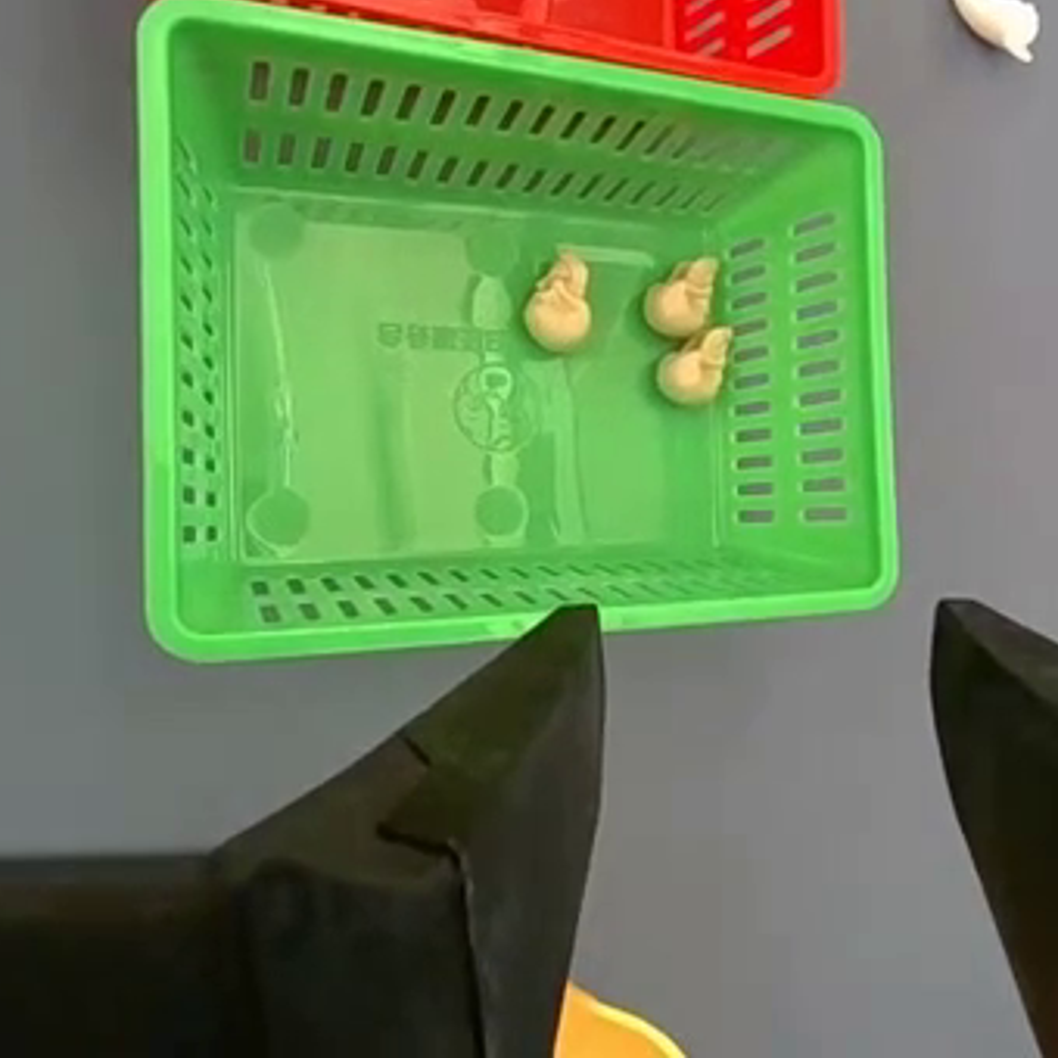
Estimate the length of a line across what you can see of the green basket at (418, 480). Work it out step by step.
Physical size ~ 15.1 cm
Edges: (146, 327), (886, 319)
Size in the image = sqrt((886 - 146)**2 + (327 - 319)**2) = 740 px
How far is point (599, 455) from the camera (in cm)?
25.8
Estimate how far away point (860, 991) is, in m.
0.288
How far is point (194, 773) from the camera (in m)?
0.217
